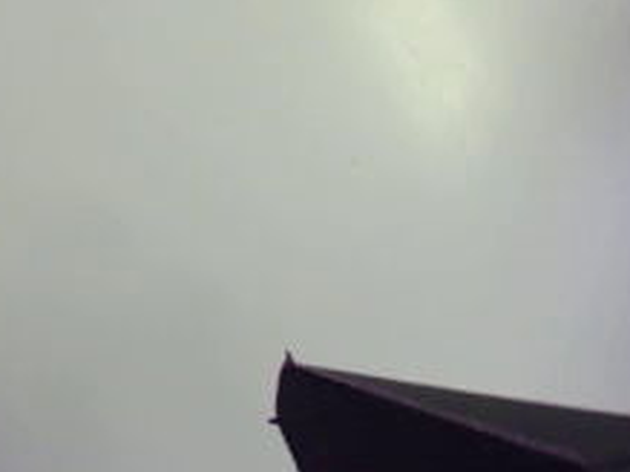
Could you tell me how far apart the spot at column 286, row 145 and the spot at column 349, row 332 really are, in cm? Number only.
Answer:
6.2
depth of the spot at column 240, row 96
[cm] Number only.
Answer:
19.8
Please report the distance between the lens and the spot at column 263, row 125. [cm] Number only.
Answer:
20.0
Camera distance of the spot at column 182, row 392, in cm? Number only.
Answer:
19.0
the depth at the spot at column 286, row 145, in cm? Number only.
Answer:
20.3
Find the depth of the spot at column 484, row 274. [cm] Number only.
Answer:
22.9
